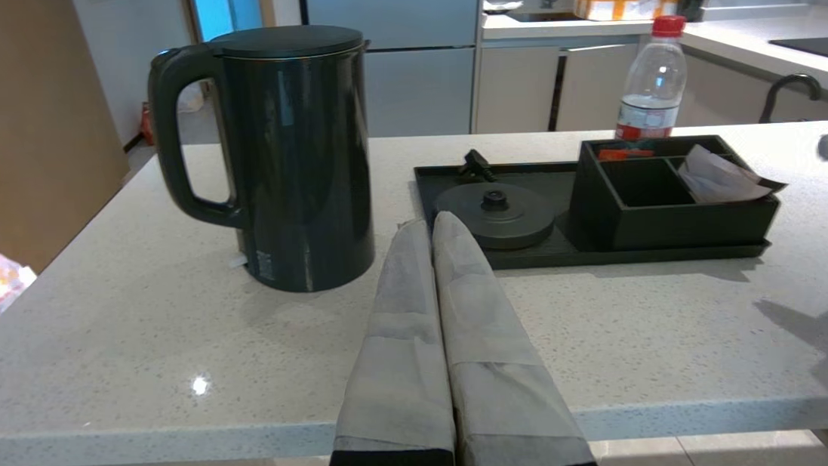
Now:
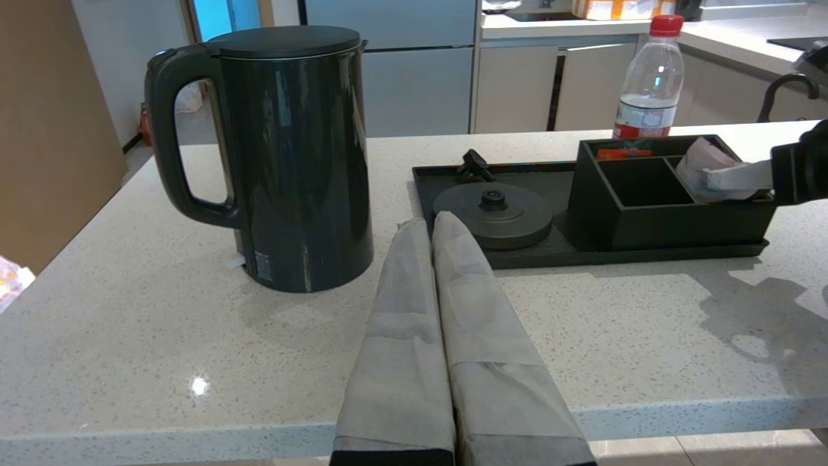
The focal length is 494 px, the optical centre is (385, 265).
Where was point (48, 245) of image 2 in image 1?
[50, 245]
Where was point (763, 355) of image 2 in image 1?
[764, 355]
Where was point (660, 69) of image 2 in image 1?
[662, 69]
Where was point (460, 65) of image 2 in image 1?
[461, 65]
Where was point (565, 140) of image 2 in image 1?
[567, 140]
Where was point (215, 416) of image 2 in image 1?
[216, 415]
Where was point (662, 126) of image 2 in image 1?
[664, 127]
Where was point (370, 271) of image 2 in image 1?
[372, 271]
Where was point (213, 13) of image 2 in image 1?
[215, 13]
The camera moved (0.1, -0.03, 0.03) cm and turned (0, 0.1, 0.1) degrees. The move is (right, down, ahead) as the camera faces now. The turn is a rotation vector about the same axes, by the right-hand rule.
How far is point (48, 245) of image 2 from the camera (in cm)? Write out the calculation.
Match in image 1: (50, 245)
Lens distortion: small
With the camera's turn undone = (50, 245) rotated by (0, -0.1, -0.1) degrees = (49, 246)
Shift in x = 49 - 48 = 1 px, too small to triangulate
Depth ≈ 204.7 cm
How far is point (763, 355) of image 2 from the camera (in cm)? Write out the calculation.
Match in image 1: (764, 355)
Lens distortion: small
With the camera's turn undone = (764, 355) rotated by (0, -0.1, -0.1) degrees = (763, 354)
Shift in y = 354 - 355 = -1 px, too small to triangulate
Depth ≈ 40.6 cm
